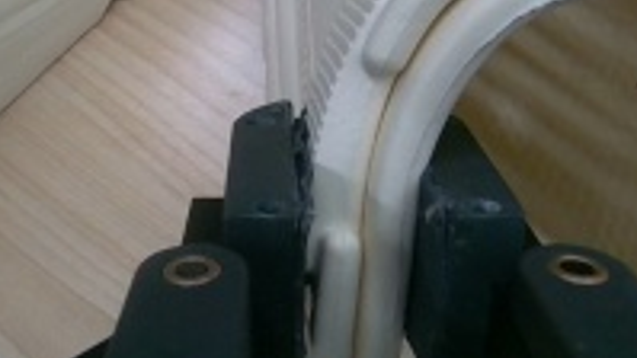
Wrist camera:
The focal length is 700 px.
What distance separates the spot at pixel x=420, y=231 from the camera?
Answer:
About 8.2 cm
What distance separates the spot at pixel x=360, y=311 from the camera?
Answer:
About 8.7 cm
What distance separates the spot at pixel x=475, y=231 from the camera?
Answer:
About 7.5 cm
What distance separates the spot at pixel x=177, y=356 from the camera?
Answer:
About 6.0 cm
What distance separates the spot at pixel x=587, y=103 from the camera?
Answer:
About 18.1 cm
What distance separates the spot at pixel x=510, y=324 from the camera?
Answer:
About 7.6 cm
